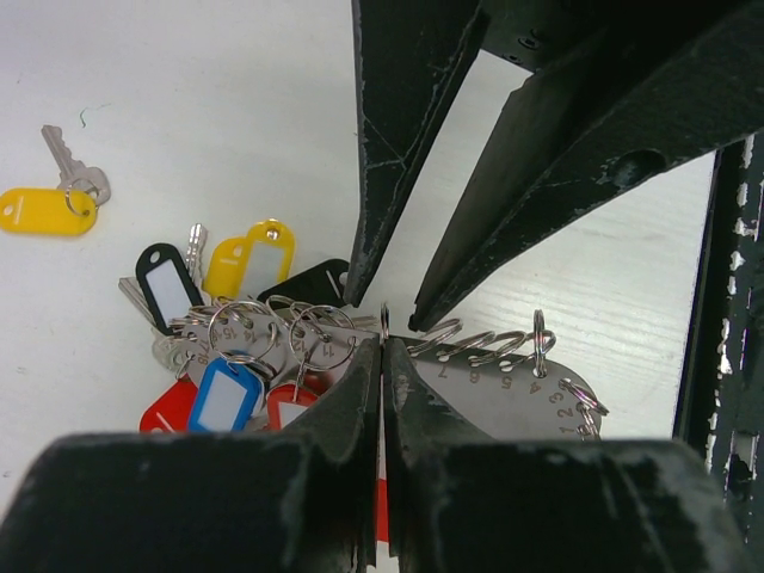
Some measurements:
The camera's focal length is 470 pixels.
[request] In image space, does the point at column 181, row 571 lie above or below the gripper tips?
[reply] Below
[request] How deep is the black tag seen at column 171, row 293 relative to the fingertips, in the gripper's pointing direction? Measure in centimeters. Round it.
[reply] About 5 cm
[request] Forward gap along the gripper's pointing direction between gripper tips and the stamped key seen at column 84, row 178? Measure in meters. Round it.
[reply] About 0.10 m
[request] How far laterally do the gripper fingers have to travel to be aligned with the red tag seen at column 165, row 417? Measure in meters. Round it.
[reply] Left 0.09 m
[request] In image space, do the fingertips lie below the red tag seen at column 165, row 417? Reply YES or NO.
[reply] NO
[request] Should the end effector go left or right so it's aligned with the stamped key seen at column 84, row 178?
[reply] Left
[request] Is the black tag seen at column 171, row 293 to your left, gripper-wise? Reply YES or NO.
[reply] YES
